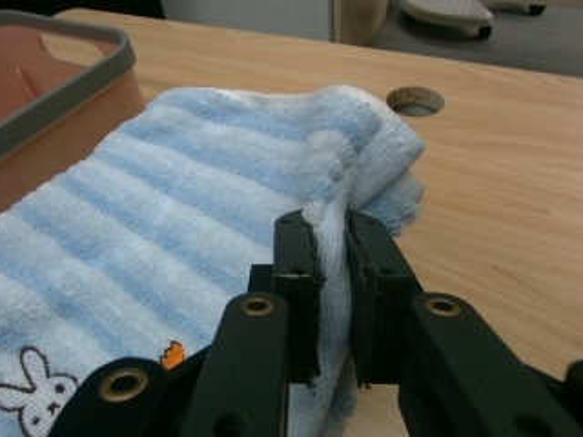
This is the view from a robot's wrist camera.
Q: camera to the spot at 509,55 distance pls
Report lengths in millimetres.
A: The camera is 1505 millimetres from the spot at 509,55.
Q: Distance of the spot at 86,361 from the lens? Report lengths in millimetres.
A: Approximately 107 millimetres.
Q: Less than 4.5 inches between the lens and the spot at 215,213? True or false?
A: False
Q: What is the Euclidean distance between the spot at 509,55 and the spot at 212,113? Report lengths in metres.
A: 1.68 metres
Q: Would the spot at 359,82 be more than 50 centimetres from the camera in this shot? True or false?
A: False
